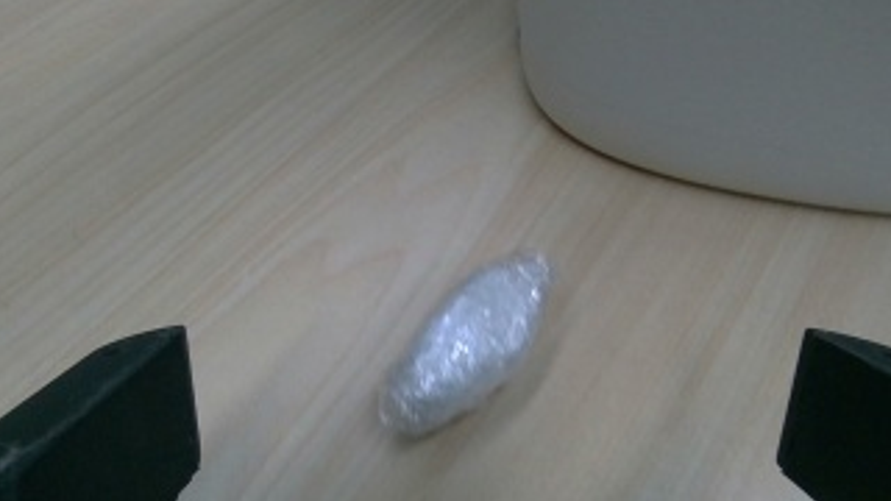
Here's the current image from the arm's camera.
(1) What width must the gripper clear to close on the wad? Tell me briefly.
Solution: Best guess: 2.4 centimeters.
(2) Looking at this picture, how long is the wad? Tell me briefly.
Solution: Approximately 5.7 centimeters.
